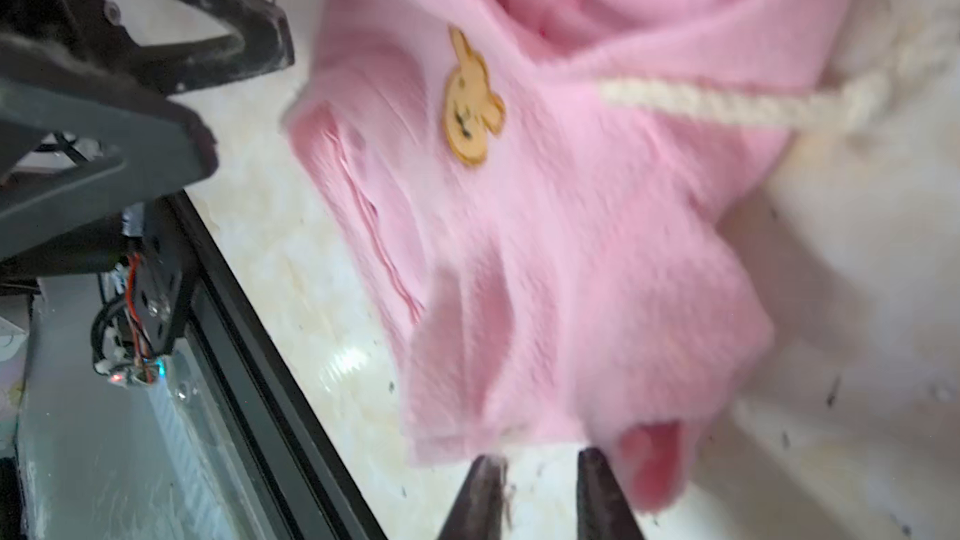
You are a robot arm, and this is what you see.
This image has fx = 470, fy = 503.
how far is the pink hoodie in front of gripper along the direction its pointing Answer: 1.7in
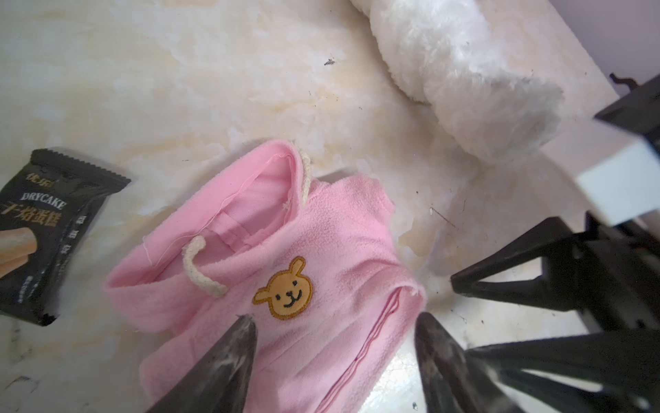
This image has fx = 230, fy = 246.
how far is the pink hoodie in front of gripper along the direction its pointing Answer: 2.5in
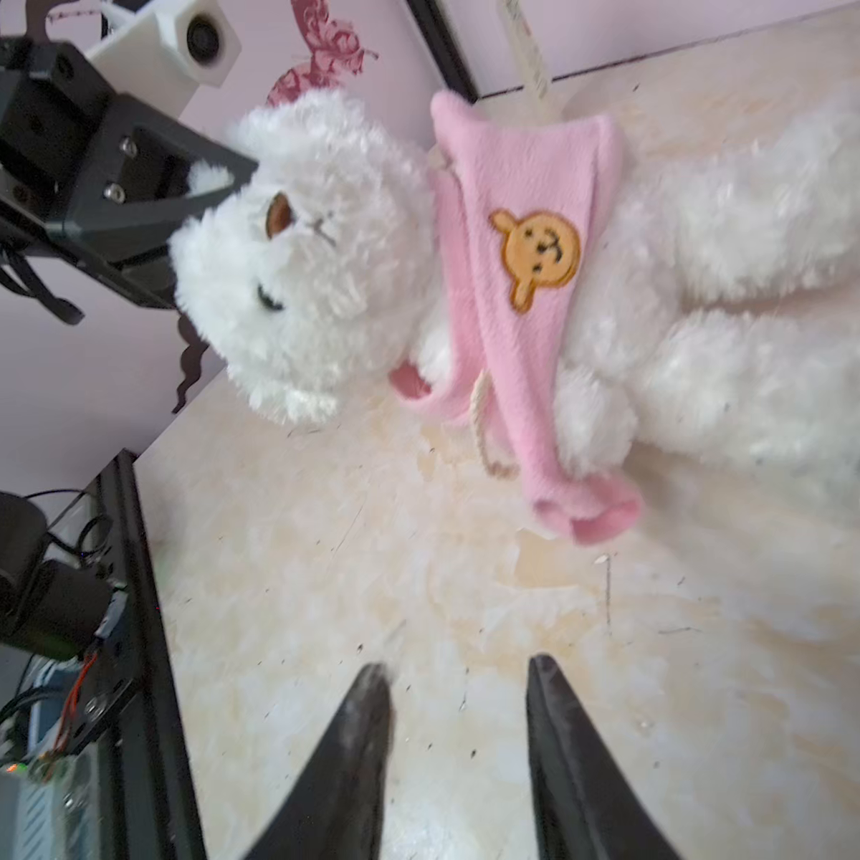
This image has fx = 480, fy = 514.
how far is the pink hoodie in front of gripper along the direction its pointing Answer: 5.6in
